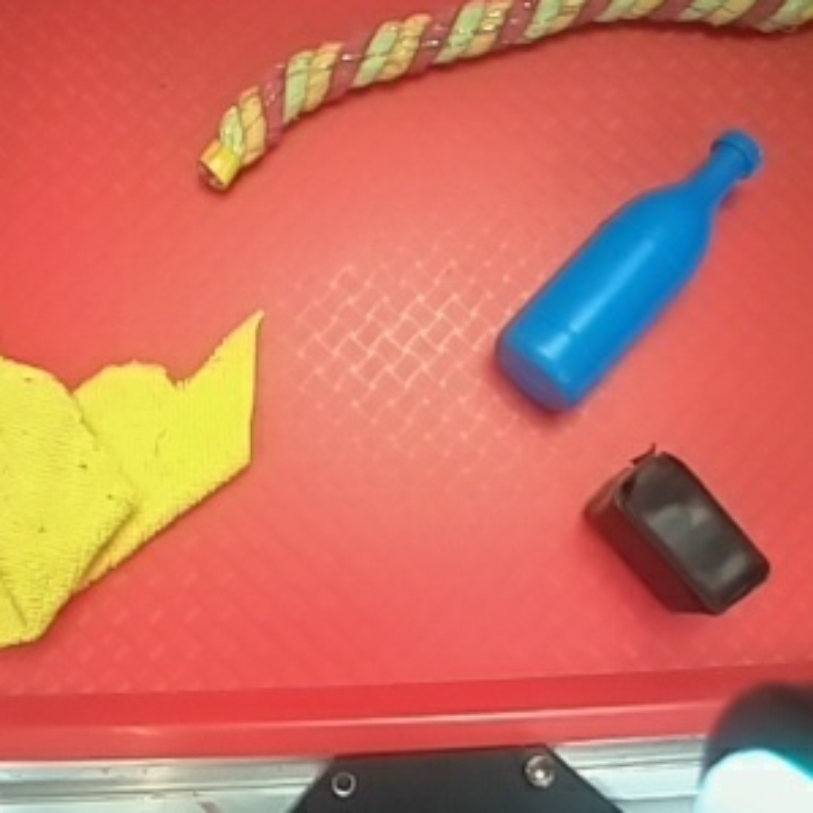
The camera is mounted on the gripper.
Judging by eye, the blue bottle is 0.276 m from the camera.
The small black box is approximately 0.049 m in width.
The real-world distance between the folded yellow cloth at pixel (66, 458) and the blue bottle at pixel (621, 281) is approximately 0.182 m.
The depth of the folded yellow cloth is 0.284 m.
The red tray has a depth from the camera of 0.278 m.
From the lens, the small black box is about 0.259 m away.
